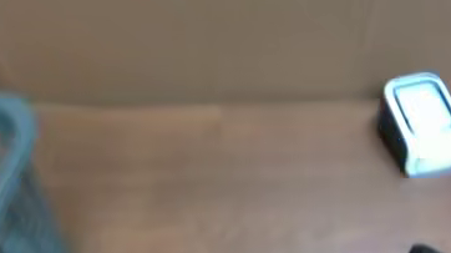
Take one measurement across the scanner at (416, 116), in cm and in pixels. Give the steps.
True span ≈ 16.3 cm
Endpoints: (396, 78), (445, 171)
Span in pixels = sqrt((445 - 396)^2 + (171 - 78)^2) = 105 px
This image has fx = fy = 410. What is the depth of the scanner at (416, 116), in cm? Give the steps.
Distance = focal length * true span / span in pixels = 410 * 16.3 / 105 = 63.6 cm
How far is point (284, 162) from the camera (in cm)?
67.2
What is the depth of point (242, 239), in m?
0.585
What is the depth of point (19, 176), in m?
0.342
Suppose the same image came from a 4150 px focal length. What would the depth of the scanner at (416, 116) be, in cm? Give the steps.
Distance = focal length * true span / span in pixels = 4150 * 16.3 / 105 = 644.2 cm
